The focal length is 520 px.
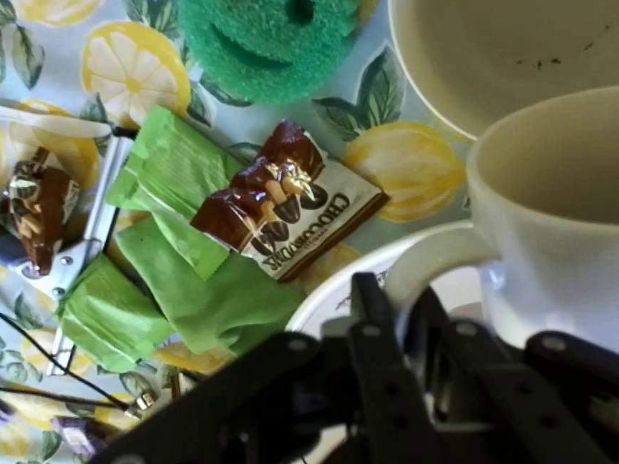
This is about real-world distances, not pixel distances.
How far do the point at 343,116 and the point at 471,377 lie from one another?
254 millimetres

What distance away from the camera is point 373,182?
13.77 inches

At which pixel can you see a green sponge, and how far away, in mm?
(267, 49), 293 mm

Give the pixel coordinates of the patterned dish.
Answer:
[331,299]

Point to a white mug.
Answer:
[611, 299]

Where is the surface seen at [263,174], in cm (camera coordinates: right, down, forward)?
(-3.0, -3.7, 34.1)

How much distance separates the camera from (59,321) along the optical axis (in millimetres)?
485

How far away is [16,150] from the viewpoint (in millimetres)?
406

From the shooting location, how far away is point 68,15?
1.131ft

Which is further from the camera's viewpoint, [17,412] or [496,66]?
[17,412]

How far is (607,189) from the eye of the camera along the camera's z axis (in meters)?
0.18

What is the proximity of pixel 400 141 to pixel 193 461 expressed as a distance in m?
0.28

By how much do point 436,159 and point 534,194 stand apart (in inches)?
6.38

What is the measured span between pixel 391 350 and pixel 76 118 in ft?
1.14

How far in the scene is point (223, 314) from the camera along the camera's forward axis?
1.261 ft

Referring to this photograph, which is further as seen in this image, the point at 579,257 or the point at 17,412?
the point at 17,412

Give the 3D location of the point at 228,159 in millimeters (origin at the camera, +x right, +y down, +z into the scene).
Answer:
(-56, -50, 364)

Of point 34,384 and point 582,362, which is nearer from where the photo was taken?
point 582,362

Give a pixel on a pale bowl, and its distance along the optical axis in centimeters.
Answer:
(445, 63), 27.0 centimeters

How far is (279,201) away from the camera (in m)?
0.35

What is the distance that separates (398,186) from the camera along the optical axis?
13.72 inches
